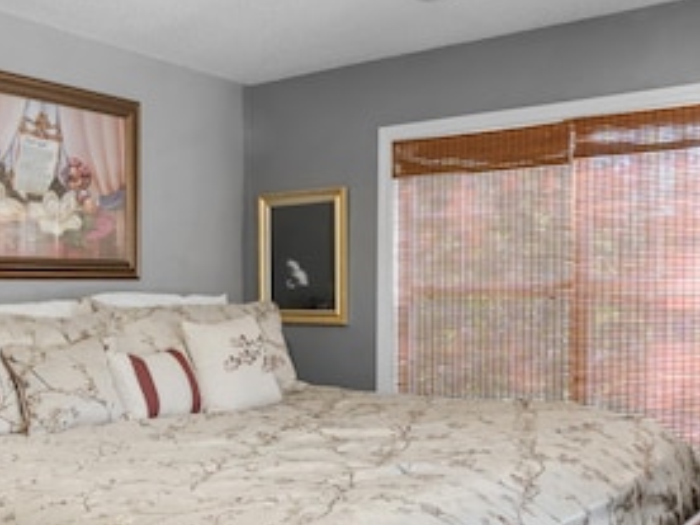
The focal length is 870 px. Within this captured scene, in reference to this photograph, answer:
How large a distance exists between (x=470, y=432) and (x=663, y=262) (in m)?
1.21

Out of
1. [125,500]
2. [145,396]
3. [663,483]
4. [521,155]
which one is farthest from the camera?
[521,155]

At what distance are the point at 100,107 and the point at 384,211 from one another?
1307mm

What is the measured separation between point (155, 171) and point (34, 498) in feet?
7.82

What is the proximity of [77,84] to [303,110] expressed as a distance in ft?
3.60

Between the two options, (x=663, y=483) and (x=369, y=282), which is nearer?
(x=663, y=483)

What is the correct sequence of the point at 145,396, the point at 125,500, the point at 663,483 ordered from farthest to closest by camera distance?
the point at 145,396
the point at 663,483
the point at 125,500

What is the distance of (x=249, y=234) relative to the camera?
14.5ft

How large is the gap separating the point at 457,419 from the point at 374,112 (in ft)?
5.77

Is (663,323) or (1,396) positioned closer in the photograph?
(1,396)

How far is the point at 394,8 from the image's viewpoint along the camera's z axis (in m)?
3.39

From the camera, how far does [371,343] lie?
13.2 feet

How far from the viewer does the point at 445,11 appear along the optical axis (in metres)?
3.41

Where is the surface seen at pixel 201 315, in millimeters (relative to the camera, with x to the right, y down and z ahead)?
(-587, 216, 3460)

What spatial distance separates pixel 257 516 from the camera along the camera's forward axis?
5.08 ft

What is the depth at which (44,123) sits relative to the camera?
3.51m

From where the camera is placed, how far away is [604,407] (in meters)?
3.35

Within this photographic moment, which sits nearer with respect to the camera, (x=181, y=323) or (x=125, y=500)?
(x=125, y=500)

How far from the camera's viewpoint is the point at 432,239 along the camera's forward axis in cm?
387

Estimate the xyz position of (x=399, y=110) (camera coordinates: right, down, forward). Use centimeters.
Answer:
(23, -68, 398)

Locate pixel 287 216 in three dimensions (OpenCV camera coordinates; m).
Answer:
(-0.30, -0.22, 4.29)

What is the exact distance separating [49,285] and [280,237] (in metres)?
1.20

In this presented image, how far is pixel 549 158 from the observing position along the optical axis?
11.6 ft
